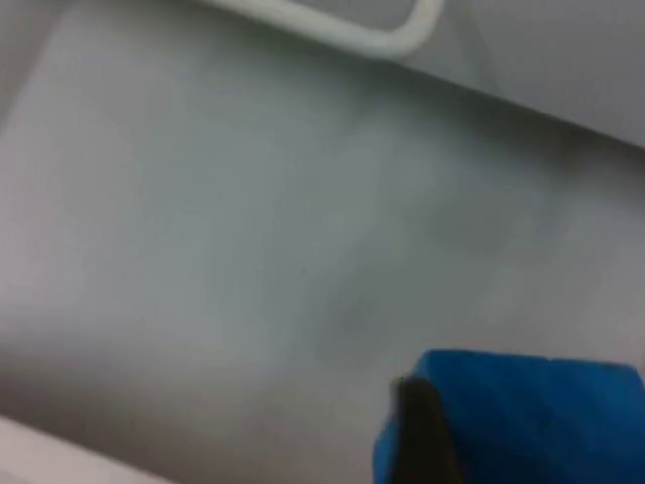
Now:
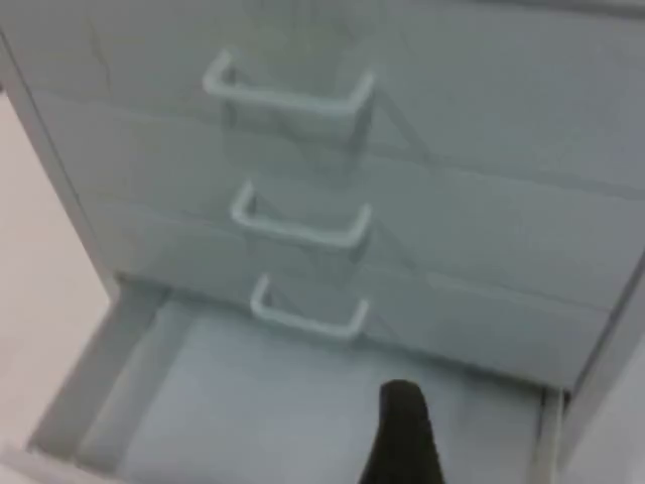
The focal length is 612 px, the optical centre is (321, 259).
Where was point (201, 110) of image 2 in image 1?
out of view
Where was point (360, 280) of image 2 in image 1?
out of view
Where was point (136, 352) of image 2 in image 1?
out of view
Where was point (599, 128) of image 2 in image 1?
out of view
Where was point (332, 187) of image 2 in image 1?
out of view
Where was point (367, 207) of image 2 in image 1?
out of view
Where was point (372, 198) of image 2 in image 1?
out of view
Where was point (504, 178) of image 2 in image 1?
out of view
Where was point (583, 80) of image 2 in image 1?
out of view
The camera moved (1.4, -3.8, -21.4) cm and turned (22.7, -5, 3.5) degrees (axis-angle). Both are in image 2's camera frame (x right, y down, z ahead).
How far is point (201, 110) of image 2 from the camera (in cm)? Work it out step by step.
Match in image 1: out of view, so can't triangulate
Depth ≈ 29.5 cm
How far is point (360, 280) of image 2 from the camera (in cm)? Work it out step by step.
Match in image 1: out of view, so can't triangulate
Depth ≈ 35.0 cm
